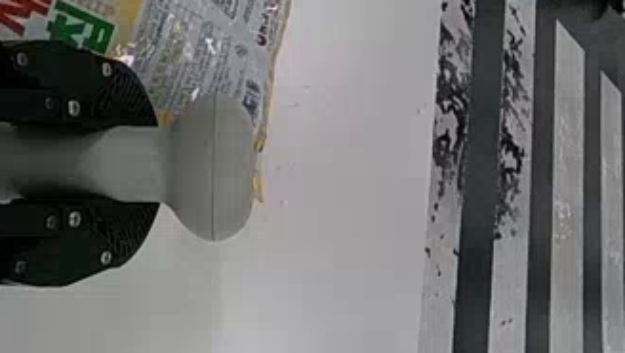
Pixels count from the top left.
Relative to the spot at pixel 126,287, the spot at pixel 471,33 is further back by 187 centimeters.
From the spot at pixel 471,33 to the spot at pixel 126,287 it is 224 centimeters.
Given the spot at pixel 624,239 and the spot at pixel 227,346, the farther one from the lens is the spot at pixel 624,239.
In the real scene, the spot at pixel 145,12 and the spot at pixel 227,346 are separated by 24 centimeters, point to point.
Depth comparison of the spot at pixel 145,12 and the spot at pixel 504,334: the farther is the spot at pixel 504,334.
The distance from the camera to the spot at pixel 366,233 is 43 centimeters.
